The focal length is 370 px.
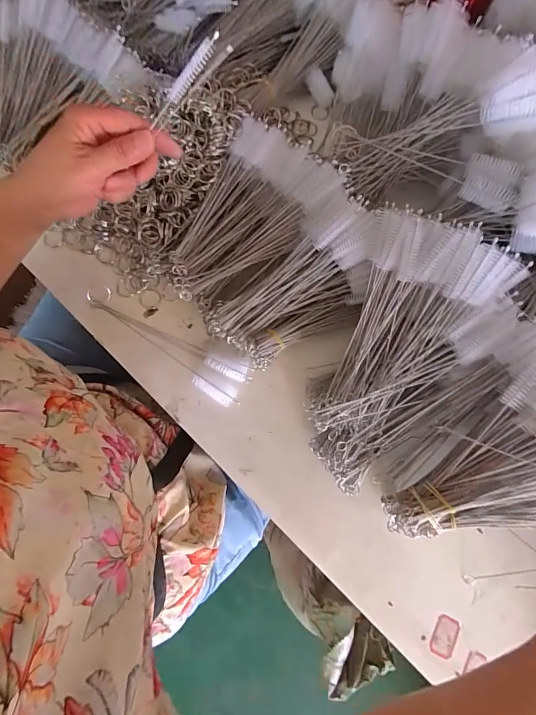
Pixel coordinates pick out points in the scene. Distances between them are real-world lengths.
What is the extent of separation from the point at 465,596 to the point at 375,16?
64.7cm

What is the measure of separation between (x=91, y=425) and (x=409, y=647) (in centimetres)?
37.5

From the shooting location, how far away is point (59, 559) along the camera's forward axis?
0.19 metres

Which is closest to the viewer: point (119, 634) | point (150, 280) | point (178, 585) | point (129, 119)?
point (119, 634)

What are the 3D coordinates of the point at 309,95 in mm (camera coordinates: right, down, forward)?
(57, -360, 507)

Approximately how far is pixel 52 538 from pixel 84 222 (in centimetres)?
38.2

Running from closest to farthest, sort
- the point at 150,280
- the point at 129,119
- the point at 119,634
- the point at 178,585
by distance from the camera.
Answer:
the point at 119,634
the point at 129,119
the point at 178,585
the point at 150,280

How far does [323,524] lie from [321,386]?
146 mm

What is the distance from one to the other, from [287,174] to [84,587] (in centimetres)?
41.7

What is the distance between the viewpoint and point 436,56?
384 millimetres

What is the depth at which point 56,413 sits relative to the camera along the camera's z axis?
0.845 ft

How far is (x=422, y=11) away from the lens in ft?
1.27

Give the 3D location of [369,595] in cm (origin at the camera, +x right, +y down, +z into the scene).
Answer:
(10.3, 24.3, 37.5)

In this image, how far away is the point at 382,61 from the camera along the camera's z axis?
42.5cm

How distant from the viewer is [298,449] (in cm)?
40.6

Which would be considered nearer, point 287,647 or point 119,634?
point 119,634

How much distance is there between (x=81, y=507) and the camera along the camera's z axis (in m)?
0.22

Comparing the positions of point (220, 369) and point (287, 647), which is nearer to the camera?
point (220, 369)

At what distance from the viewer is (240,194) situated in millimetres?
428

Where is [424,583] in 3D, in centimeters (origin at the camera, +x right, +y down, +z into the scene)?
(16.4, 23.6, 38.5)

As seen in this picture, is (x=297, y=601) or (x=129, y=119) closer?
(x=129, y=119)

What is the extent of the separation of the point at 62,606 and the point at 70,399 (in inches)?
5.56

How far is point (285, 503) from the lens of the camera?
39.7 centimetres
